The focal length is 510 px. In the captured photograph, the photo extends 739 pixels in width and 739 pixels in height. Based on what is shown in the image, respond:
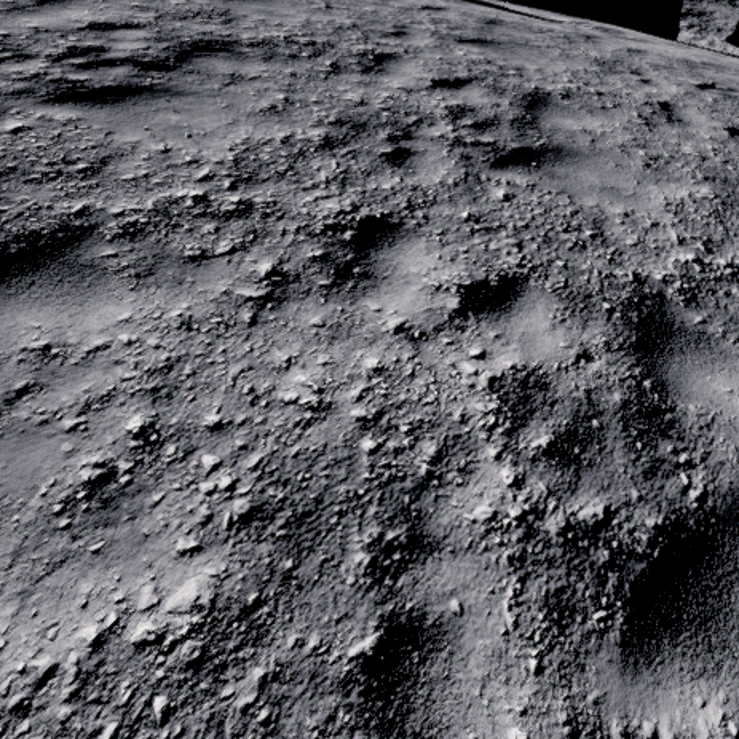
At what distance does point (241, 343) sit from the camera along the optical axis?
2986mm

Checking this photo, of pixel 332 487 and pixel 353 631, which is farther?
pixel 332 487

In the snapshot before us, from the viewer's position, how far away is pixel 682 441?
2.83 m

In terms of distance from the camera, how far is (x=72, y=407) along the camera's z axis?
2.63 metres

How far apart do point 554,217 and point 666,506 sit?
8.73 ft

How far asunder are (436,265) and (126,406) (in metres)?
2.16

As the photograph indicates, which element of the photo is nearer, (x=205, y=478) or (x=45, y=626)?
(x=45, y=626)

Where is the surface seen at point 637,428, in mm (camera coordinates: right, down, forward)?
(1541, 330, 2860)

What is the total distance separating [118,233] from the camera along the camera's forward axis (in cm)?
351

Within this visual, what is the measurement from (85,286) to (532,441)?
9.00ft

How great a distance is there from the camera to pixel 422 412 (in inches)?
110

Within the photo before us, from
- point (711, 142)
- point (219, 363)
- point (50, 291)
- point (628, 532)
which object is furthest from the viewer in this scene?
point (711, 142)

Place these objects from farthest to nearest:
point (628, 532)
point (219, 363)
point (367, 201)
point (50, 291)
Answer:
point (367, 201)
point (50, 291)
point (219, 363)
point (628, 532)

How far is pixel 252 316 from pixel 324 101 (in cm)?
339

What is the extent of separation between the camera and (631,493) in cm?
258

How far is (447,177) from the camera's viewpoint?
452 centimetres

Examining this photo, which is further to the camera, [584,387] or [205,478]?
[584,387]

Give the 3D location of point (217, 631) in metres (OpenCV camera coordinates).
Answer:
(-0.55, 0.96, 2.08)

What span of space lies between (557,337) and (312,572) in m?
2.09

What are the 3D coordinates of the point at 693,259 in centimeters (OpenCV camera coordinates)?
(279, -95, 409)

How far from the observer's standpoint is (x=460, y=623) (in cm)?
215

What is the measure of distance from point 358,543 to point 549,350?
1.72 m

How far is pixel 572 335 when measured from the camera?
10.8 ft
